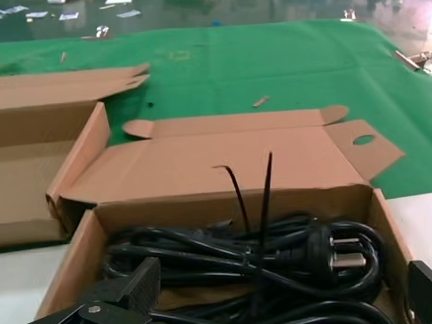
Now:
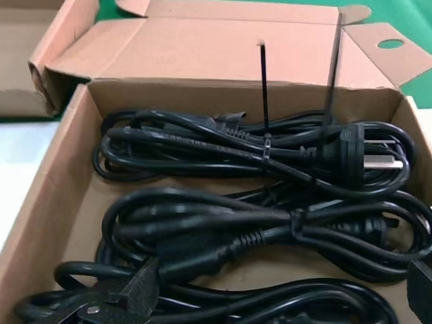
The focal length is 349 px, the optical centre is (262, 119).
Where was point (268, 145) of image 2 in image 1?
[248, 251]
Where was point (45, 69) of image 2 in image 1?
[59, 198]
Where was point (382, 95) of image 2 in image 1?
[354, 190]
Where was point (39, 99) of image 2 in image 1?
[54, 225]
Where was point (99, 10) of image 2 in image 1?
[110, 136]
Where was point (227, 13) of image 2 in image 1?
[221, 127]
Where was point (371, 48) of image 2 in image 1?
[346, 145]
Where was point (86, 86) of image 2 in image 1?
[92, 211]
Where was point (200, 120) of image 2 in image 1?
[190, 232]
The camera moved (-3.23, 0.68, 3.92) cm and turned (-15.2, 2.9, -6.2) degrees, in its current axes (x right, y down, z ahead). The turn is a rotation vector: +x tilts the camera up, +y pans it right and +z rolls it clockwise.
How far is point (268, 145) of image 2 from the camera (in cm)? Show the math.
In image 1: (248, 251)
Lens distortion: small
Without the rotation = (248, 251) rotated by (15.2, -2.9, 6.2) degrees = (223, 150)
Shift in x = 223 − 268 = -45 px
Pixels from centre = 223 − 262 = -39 px
Depth = (focal length × move right − pixels from centre × move ahead) ÷ shift = (349 × (-3.23) − (-39) × 3.92) ÷ (-45) = (-1127.27 − (-152.88)) ÷ (-45) = -974.39 ÷ (-45) = 21.7 cm
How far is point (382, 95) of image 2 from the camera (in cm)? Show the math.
In image 1: (354, 190)
Lens distortion: small
Without the rotation = (354, 190) rotated by (15.2, -2.9, 6.2) degrees = (331, 105)
Shift in x = 331 − 382 = -51 px
Pixels from centre = 331 − 262 = 69 px
Depth = (focal length × move right − pixels from centre × move ahead) ÷ shift = (349 × (-3.23) − 69 × 3.92) ÷ (-51) = (-1127.27 − 270.48) ÷ (-51) = -1397.75 ÷ (-51) = 27.4 cm
